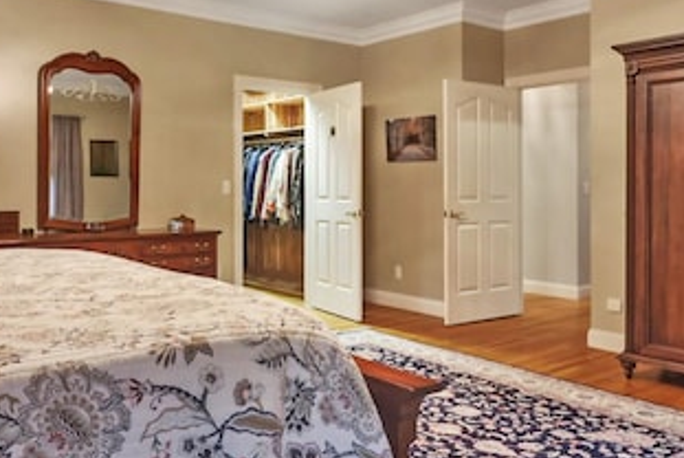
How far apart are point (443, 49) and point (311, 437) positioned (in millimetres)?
4808

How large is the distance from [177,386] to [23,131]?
379 centimetres

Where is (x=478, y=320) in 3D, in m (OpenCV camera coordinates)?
(1.08, 0.73, 5.40)

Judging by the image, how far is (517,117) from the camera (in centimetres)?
567

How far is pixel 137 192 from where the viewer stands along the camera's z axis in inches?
185

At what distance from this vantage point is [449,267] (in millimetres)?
5129

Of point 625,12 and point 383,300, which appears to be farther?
point 383,300

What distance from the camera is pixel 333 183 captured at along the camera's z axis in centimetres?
569

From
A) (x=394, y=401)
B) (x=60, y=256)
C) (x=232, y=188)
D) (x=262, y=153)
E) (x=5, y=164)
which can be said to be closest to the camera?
(x=394, y=401)

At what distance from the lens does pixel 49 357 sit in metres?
0.98

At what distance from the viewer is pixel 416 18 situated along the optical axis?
561 centimetres

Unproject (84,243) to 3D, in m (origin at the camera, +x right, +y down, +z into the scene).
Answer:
(-1.67, 0.09, 4.03)

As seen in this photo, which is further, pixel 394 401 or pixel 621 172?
pixel 621 172

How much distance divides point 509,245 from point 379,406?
445 cm

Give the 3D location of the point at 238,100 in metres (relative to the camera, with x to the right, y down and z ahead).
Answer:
(-0.88, -1.08, 5.29)

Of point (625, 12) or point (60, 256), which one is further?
point (625, 12)

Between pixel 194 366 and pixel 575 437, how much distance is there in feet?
7.71

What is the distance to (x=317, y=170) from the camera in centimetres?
584

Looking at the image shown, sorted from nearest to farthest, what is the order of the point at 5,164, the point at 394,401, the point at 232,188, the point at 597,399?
the point at 394,401
the point at 597,399
the point at 5,164
the point at 232,188

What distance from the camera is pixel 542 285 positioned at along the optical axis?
6997 mm

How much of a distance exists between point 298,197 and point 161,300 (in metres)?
4.98

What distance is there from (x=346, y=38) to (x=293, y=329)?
5207 mm

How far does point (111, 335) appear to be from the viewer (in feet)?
3.63
